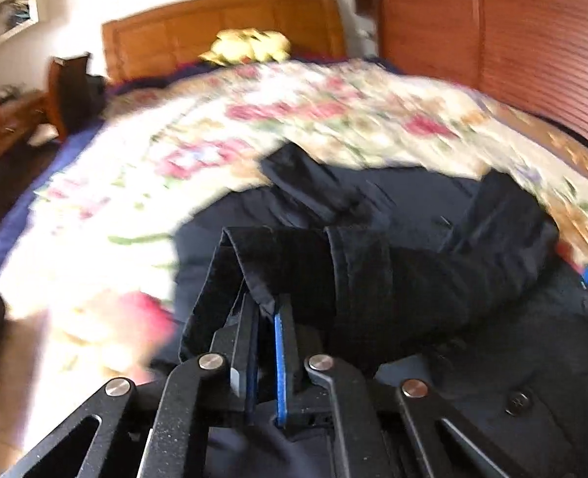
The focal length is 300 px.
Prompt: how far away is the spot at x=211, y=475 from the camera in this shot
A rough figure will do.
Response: 5 inches

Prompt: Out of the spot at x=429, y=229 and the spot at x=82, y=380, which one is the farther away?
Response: the spot at x=429, y=229

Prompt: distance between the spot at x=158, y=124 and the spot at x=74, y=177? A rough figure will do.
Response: 13 inches

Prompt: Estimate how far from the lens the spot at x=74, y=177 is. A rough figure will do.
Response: 22 inches

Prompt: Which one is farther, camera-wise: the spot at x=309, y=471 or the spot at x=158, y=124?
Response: the spot at x=158, y=124

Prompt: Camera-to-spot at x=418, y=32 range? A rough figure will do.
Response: 43 inches

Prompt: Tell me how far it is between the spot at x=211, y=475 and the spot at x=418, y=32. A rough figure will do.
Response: 62 inches

